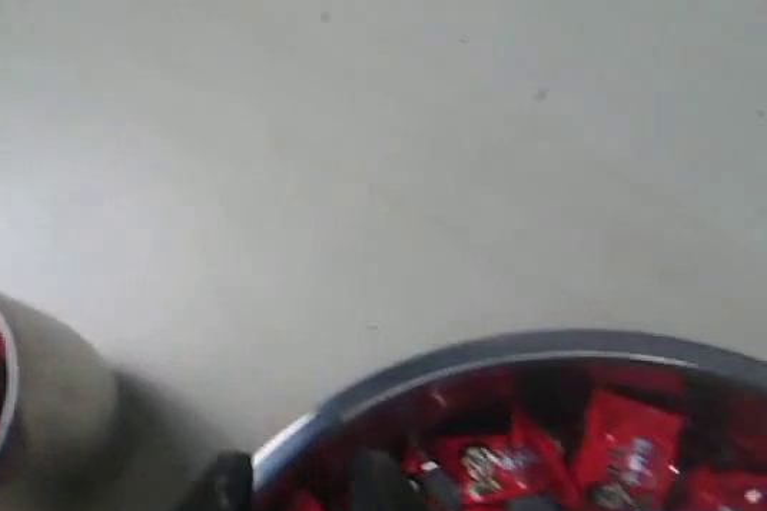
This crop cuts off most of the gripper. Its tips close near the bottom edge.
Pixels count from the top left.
Q1. Right or left: which way to slide the gripper toward the cup at (52, 415)?
A1. left

Q2. How far back from the lens is the cup at (52, 415)? Report lengths in cm.
A2. 17.8

